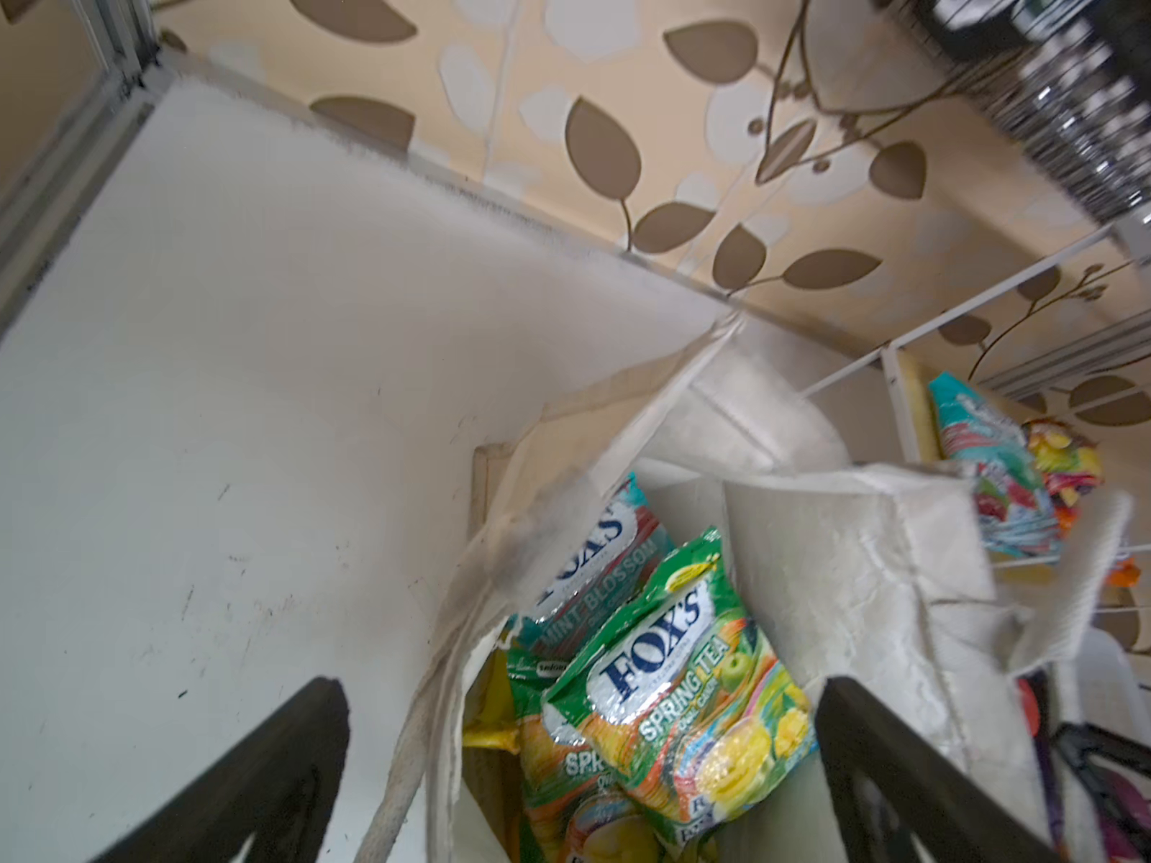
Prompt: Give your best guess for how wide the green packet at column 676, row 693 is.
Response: about 128 mm

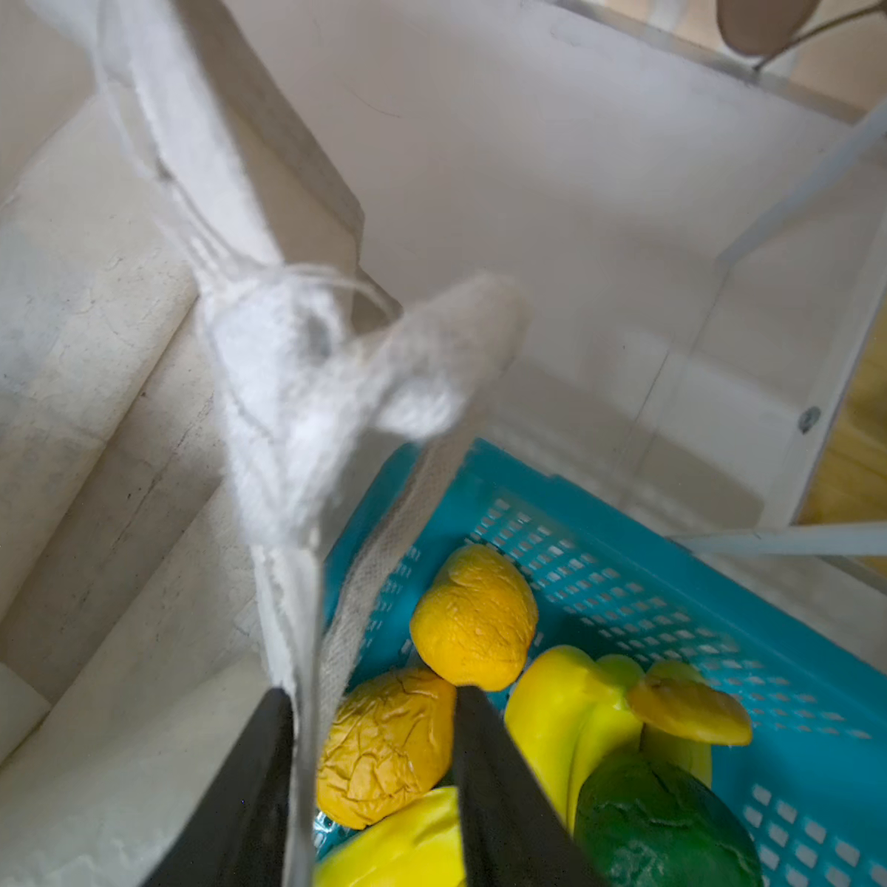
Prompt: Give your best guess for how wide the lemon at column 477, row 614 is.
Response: about 55 mm

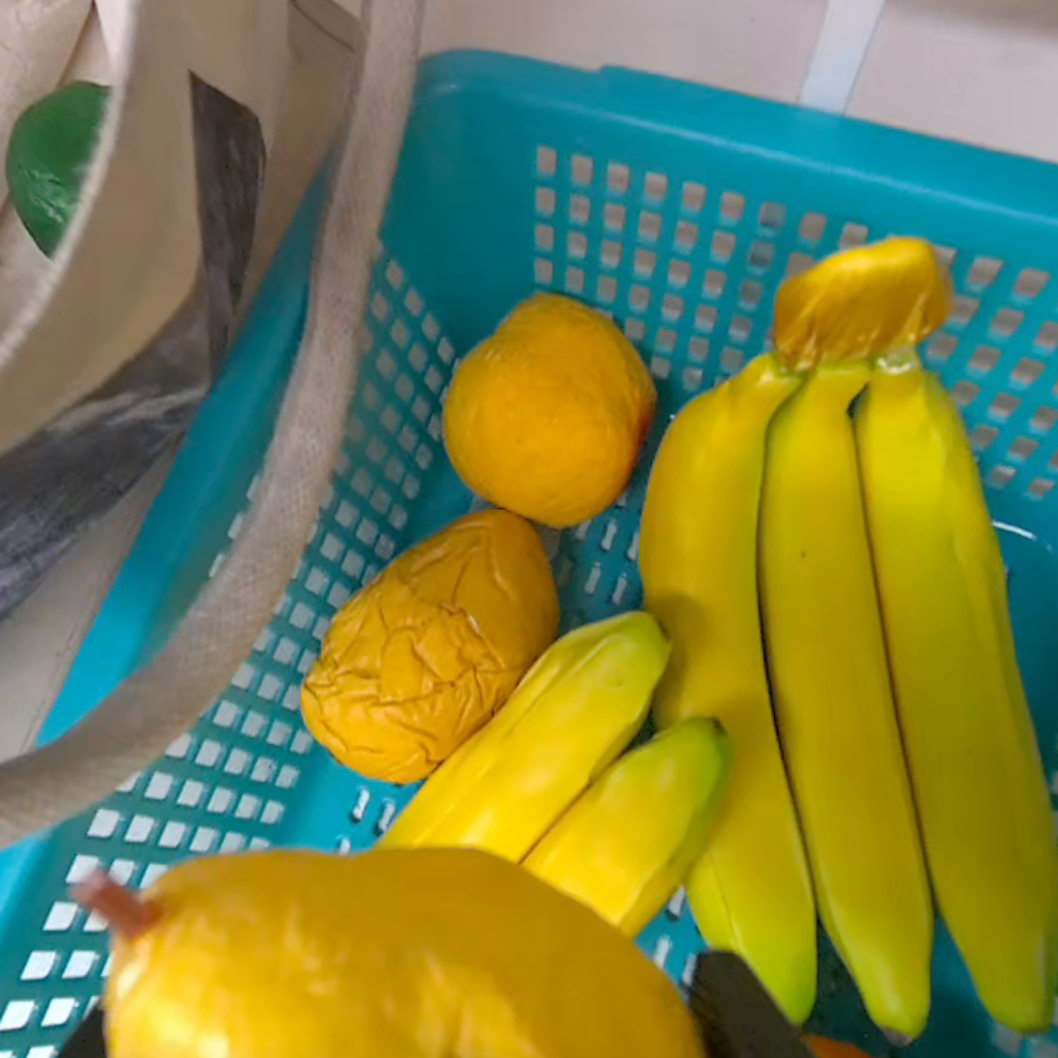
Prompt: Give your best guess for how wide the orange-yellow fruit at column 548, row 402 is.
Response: about 58 mm

